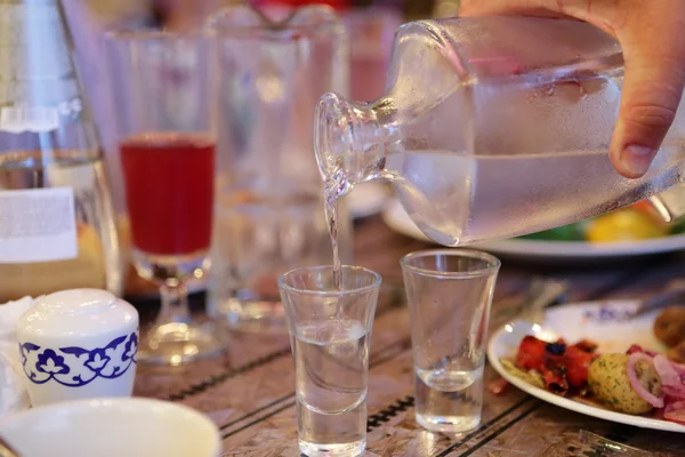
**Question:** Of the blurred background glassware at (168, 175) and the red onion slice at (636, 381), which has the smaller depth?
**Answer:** Between the blurred background glassware at (168, 175) and the red onion slice at (636, 381), the lens is nearest to the red onion slice.

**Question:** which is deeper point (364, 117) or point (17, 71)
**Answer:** In this photo, of point (364, 117) and point (17, 71), the more distant one is point (17, 71).

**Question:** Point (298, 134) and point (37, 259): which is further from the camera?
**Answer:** Of point (298, 134) and point (37, 259), the camera is farther from point (298, 134).

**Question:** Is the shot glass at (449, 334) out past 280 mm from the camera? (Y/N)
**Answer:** Y

